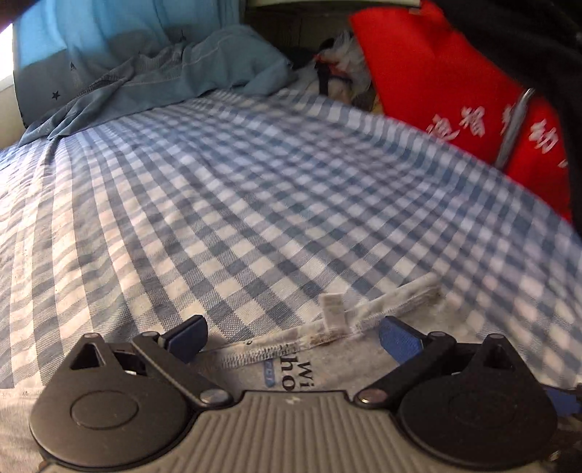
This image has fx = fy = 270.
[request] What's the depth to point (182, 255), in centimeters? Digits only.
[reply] 19.8
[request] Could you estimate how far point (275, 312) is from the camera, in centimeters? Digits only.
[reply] 16.8
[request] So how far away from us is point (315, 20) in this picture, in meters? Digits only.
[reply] 0.927
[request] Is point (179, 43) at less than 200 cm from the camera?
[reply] yes
